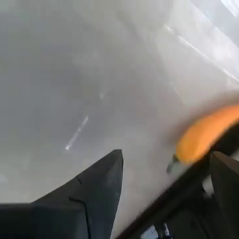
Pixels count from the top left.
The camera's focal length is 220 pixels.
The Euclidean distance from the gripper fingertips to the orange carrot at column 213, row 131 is 0.037 m.
